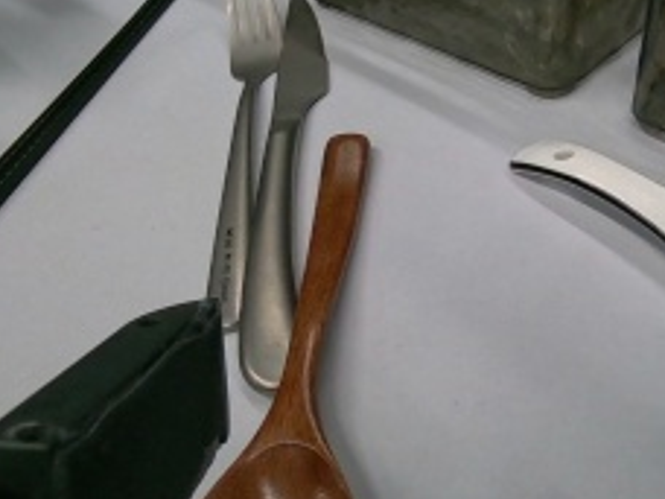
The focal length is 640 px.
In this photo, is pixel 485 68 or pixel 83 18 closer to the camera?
pixel 485 68

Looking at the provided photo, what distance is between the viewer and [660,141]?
0.643 ft

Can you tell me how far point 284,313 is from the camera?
181 millimetres

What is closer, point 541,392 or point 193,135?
point 541,392

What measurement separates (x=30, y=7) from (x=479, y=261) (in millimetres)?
320

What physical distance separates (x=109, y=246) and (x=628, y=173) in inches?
6.63

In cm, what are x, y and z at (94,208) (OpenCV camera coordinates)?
(-8.2, -1.4, 24.4)

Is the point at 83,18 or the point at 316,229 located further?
the point at 83,18

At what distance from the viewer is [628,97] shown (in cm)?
21.4

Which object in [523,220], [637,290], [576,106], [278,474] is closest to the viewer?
[278,474]

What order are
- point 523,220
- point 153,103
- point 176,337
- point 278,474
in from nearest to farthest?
point 176,337
point 278,474
point 523,220
point 153,103

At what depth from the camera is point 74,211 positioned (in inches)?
9.67

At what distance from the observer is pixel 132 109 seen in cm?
28.5

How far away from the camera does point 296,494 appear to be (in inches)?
5.36

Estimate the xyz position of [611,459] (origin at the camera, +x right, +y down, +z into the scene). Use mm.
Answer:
(63, 48, 133)

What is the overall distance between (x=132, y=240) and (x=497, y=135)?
0.129m

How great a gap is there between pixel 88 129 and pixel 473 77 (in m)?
0.158

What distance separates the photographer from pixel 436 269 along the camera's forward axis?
0.184 meters

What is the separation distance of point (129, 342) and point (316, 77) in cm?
20.4

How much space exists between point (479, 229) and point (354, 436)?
0.074 m

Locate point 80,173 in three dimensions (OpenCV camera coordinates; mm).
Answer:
(-93, -28, 261)

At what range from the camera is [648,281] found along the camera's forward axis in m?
0.161

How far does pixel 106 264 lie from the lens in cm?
22.1
